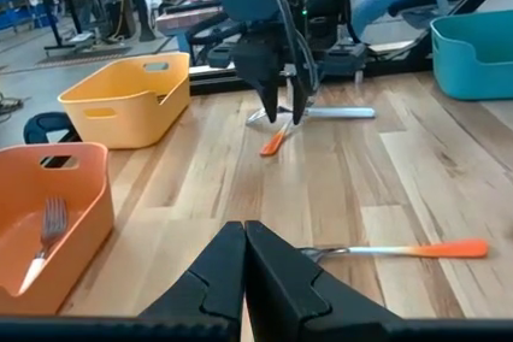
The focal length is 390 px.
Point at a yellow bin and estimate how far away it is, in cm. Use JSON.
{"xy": [124, 106], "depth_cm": 49.5}
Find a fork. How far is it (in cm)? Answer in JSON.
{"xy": [54, 216], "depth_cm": 39.4}
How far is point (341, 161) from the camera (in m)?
0.419
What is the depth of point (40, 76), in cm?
455.2
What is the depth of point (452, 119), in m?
0.458
